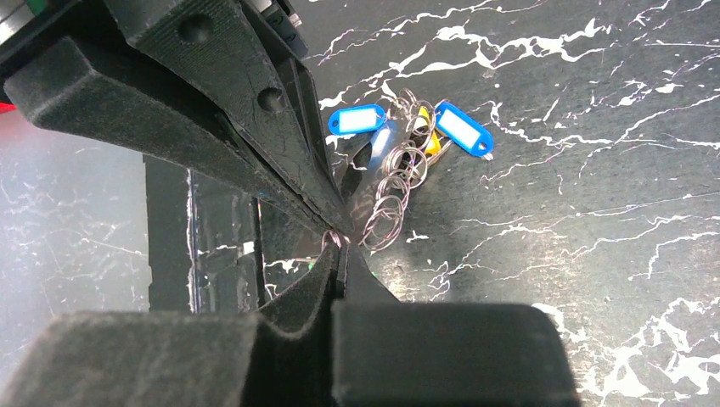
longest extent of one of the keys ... 4.7 cm
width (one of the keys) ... 2.0 cm
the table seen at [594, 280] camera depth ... 22.8 cm
